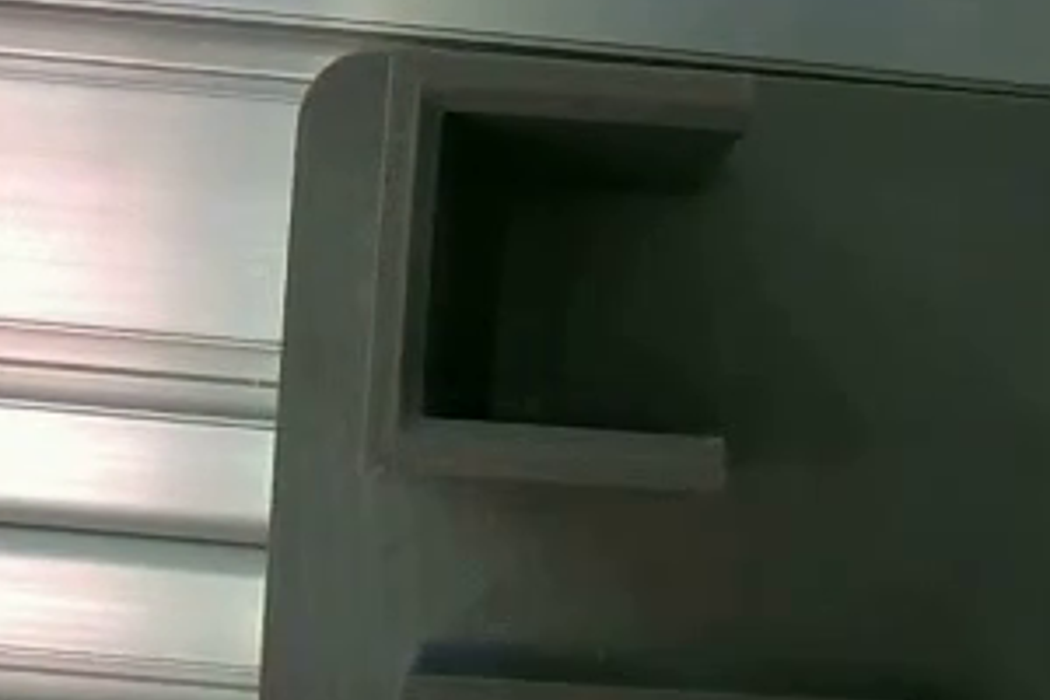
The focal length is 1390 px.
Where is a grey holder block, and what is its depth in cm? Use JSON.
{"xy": [540, 180], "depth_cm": 15.8}
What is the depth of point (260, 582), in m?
0.169
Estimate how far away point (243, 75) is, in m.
0.168
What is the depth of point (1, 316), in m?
0.169
